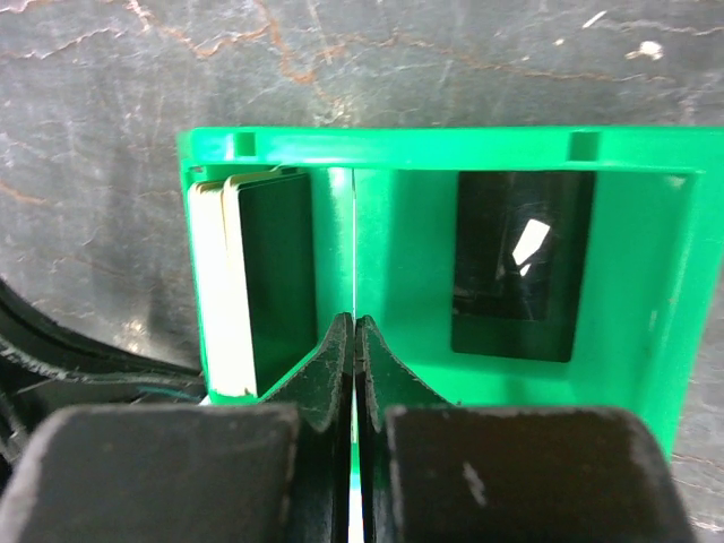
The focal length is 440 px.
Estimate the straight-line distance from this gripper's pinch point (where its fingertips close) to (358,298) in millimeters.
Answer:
64

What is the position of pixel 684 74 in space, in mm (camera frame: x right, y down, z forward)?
(119, -73, 161)

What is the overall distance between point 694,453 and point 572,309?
9.3cm

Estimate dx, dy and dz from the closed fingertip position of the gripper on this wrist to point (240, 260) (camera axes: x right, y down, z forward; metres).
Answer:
(-0.042, -0.022, 0.014)

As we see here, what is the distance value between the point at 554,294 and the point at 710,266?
0.084 m

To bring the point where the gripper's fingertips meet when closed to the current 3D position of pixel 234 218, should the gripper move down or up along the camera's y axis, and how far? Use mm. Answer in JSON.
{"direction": "up", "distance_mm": 37}

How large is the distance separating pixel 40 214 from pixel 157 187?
8.2 centimetres

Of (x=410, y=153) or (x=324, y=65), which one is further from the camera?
(x=324, y=65)

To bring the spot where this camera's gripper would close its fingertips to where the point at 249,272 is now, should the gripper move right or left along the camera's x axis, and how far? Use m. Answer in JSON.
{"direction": "left", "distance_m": 0.039}

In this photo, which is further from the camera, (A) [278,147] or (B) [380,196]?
(B) [380,196]

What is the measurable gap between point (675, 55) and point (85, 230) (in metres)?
0.288

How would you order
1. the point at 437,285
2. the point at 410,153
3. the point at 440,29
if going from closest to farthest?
the point at 410,153 → the point at 440,29 → the point at 437,285

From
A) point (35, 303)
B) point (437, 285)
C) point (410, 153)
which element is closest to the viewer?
point (410, 153)

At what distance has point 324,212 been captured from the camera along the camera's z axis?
8.12 inches

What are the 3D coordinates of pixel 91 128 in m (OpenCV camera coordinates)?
(-0.139, -0.075, 0.226)

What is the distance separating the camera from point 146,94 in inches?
8.40

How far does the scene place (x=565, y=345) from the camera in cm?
19.2

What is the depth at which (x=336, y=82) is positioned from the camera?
191mm

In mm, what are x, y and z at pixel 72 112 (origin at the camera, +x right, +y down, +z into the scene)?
(-148, -83, 226)

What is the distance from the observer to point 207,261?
0.544 ft

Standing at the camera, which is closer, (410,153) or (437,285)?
(410,153)

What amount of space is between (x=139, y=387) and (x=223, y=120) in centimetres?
13.5

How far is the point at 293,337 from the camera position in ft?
0.663

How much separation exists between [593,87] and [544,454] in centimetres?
17.8

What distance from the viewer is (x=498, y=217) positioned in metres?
0.185

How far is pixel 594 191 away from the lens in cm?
17.2

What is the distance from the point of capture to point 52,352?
181 mm
